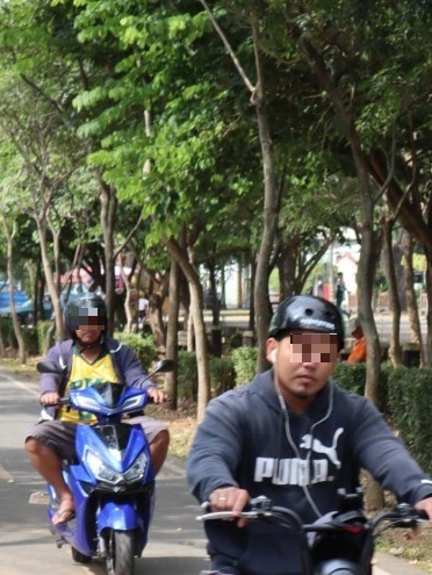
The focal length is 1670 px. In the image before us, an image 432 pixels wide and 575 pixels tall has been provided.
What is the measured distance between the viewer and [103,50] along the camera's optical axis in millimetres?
21776

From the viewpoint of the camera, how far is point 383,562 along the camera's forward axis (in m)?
11.7

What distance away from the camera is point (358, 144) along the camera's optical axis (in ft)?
50.8

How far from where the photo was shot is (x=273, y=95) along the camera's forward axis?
59.1 feet

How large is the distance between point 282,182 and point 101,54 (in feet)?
9.53

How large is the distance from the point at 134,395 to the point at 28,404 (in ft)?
57.1

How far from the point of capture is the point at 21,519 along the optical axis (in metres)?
13.6

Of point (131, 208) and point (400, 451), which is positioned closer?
point (400, 451)

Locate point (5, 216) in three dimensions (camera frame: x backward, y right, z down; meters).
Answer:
(-46.74, -5.84, -1.96)

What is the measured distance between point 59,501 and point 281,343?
647 cm

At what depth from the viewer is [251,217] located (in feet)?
92.1

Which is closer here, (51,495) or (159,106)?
(51,495)

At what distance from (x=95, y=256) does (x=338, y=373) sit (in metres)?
30.1

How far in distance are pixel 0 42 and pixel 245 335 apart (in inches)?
490

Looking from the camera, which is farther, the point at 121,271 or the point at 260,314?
the point at 121,271

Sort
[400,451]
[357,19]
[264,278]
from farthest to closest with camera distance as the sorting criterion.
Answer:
[264,278], [357,19], [400,451]

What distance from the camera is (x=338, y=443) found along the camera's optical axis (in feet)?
17.1

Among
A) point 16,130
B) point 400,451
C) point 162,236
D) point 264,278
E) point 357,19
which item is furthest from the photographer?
point 16,130

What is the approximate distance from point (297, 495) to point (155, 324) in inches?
1385

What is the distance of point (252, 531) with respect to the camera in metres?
5.14

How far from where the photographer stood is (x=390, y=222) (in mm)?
22192

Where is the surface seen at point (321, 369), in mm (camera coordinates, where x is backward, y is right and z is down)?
(-5080, 320, 251)

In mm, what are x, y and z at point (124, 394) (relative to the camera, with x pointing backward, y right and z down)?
(-10727, -585, 686)
